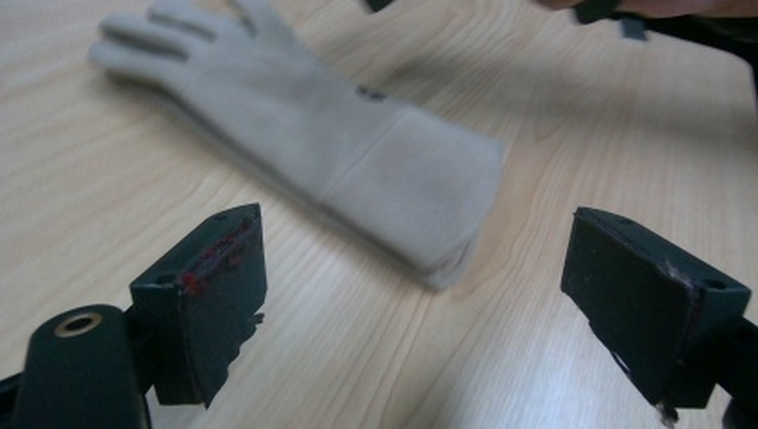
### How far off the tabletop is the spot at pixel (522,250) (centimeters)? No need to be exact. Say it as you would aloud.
Zero centimetres

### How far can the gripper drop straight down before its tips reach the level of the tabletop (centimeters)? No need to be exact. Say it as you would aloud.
Five centimetres

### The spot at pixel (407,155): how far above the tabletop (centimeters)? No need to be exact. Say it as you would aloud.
Two centimetres

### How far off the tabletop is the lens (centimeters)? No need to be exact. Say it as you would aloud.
Fourteen centimetres

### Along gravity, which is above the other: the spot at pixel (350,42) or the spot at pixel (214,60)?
The spot at pixel (214,60)

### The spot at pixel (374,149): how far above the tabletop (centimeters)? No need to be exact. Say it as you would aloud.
Two centimetres

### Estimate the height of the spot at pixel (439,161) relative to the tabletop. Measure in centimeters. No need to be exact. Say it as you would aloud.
Two centimetres

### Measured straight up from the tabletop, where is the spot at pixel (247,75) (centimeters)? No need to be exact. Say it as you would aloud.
Three centimetres

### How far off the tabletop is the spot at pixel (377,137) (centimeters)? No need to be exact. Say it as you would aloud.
Two centimetres

